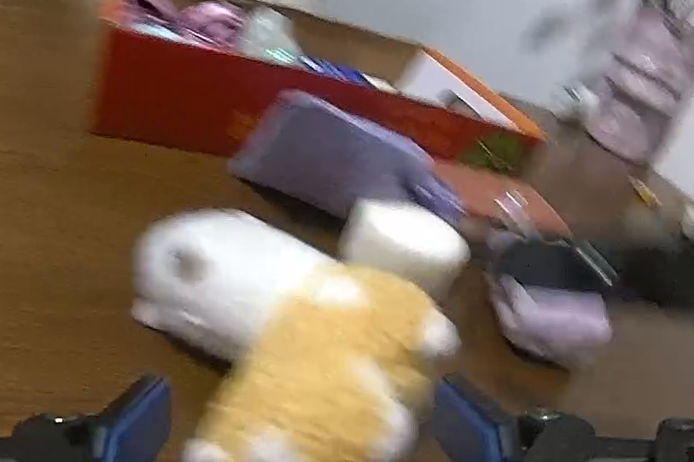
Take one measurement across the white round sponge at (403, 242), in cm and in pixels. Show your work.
True size ≈ 6.5 cm
Edges: (348, 219), (462, 267)
Size in the image = √((462 − 348)² + (267 − 219)²) = 124 px
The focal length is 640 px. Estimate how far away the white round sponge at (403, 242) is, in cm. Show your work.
Distance from the camera = focal length × true size ÷ size in the image = 640 × 6.5 ÷ 124 = 33.5 cm
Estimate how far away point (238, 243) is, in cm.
23.1
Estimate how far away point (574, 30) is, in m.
1.13
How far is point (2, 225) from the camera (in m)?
0.27
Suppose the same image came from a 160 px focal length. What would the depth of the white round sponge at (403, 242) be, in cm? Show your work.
Distance from the camera = focal length × true size ÷ size in the image = 160 × 6.5 ÷ 124 = 8.4 cm
